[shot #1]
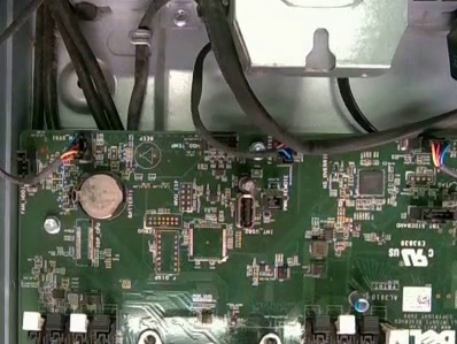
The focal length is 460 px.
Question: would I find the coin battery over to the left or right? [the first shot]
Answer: Left

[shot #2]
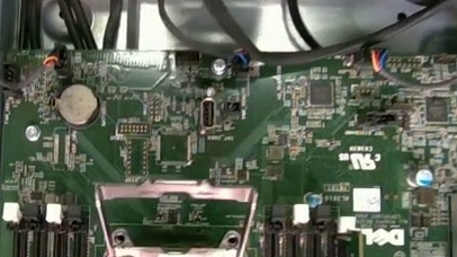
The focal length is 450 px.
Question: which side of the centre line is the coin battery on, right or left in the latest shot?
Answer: Left

